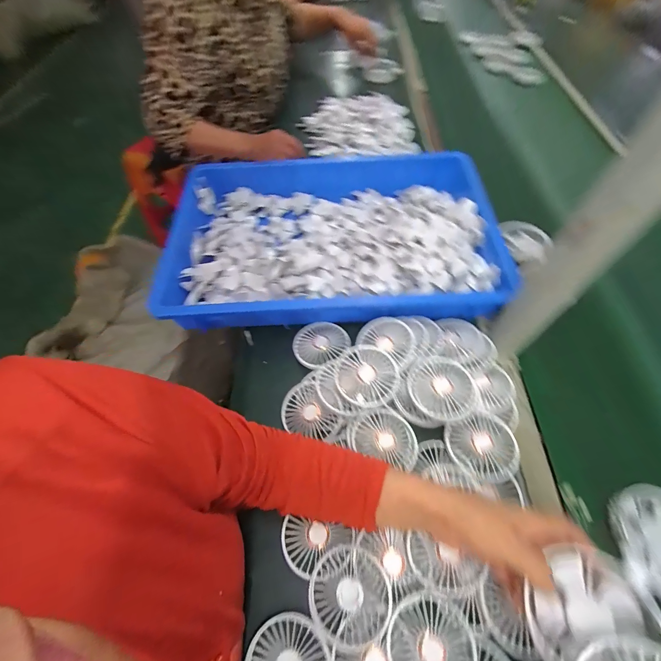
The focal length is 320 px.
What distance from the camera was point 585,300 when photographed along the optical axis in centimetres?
49.5

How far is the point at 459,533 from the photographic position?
0.969ft

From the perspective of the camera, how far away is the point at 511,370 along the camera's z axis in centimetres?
50.6

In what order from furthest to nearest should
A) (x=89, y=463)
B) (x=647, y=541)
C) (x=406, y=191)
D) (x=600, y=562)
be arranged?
(x=406, y=191) → (x=647, y=541) → (x=600, y=562) → (x=89, y=463)

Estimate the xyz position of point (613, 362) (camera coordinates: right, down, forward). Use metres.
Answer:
(0.417, 0.047, 0.472)

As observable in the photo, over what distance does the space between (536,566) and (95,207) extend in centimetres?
211.8

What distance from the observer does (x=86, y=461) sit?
0.175m

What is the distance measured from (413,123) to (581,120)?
2.054ft

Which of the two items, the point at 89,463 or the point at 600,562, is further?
the point at 600,562

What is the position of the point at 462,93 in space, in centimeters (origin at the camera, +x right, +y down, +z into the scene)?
(51.8, -93.1, 125.7)

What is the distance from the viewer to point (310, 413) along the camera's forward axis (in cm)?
45.1

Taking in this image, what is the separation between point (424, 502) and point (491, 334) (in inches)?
12.17

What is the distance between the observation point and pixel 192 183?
63.4cm

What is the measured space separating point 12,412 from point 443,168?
77.6cm

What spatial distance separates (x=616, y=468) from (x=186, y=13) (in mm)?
1105

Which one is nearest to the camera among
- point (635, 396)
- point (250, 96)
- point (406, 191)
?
point (635, 396)

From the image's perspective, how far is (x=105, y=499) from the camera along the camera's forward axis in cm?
18.0

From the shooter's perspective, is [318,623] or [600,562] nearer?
[600,562]

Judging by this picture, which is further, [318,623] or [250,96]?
[250,96]

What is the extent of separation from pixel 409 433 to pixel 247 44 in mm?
948

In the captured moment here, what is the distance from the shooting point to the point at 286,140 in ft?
2.513

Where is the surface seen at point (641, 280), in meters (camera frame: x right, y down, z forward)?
(0.596, -0.095, 0.612)

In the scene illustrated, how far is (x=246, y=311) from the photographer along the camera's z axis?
1.595 ft
